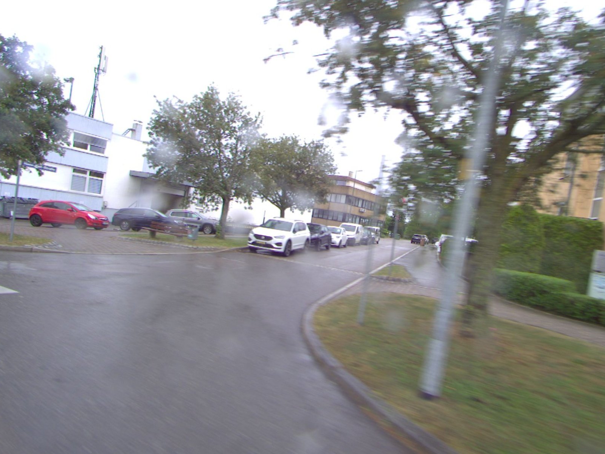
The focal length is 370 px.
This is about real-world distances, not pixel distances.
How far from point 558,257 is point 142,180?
1311 inches

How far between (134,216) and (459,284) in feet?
78.4

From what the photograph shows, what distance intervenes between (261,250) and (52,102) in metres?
9.82

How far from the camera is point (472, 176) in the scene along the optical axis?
3536 mm

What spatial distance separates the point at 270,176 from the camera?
2336 centimetres

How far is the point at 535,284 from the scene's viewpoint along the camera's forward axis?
10071 mm

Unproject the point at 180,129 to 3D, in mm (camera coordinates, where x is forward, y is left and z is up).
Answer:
(18081, 5714, 4392)

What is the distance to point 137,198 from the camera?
3548cm

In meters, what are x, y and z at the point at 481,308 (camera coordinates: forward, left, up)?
(5.11, -2.54, -1.12)

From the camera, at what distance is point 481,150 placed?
3.55 metres

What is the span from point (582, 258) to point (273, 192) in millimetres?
14548

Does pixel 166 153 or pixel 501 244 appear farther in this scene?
pixel 166 153

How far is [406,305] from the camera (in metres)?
7.40

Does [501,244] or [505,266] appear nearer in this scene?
[501,244]

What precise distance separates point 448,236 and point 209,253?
12.3 meters

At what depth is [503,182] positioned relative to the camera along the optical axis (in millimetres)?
5232

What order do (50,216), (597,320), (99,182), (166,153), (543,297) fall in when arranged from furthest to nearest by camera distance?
1. (99,182)
2. (50,216)
3. (166,153)
4. (543,297)
5. (597,320)

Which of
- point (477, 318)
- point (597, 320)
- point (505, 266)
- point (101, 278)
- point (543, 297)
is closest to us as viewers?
point (477, 318)

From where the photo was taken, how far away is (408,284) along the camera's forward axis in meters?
12.3

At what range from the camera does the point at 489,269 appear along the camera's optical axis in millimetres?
5167

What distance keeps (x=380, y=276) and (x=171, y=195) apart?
33410mm

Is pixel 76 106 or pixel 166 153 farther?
pixel 166 153

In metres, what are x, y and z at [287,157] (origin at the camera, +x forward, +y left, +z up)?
(23.02, 0.89, 4.09)
